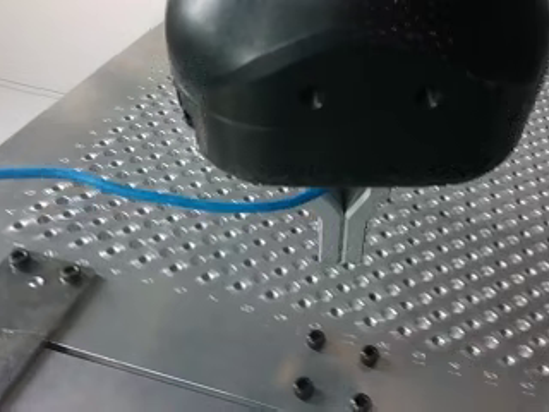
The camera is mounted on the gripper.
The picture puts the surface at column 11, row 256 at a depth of 30.0 centimeters.
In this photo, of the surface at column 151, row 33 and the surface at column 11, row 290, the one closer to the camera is the surface at column 11, row 290.
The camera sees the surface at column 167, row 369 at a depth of 26.4 centimeters.
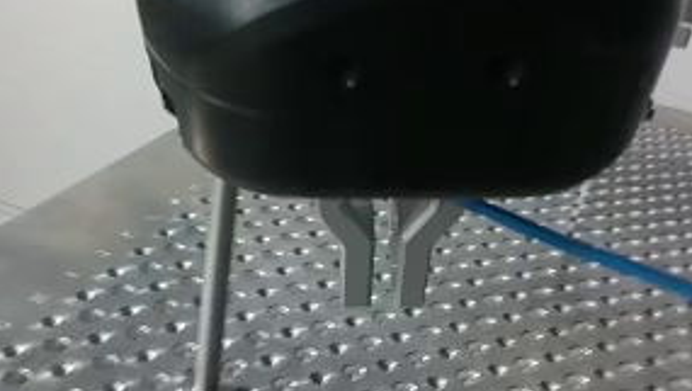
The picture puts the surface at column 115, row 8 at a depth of 132.1 centimeters.
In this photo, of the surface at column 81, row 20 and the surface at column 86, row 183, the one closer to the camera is the surface at column 86, row 183.
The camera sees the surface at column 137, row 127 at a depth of 140.4 centimeters.
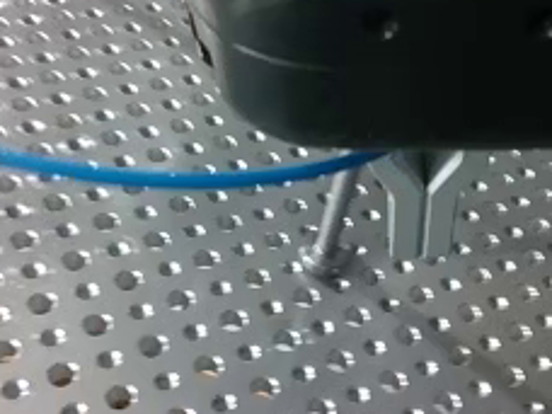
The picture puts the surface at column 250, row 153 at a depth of 31.6 centimeters.
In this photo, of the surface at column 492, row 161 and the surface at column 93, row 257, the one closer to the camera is the surface at column 93, row 257.
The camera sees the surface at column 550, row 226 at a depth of 31.1 centimeters.
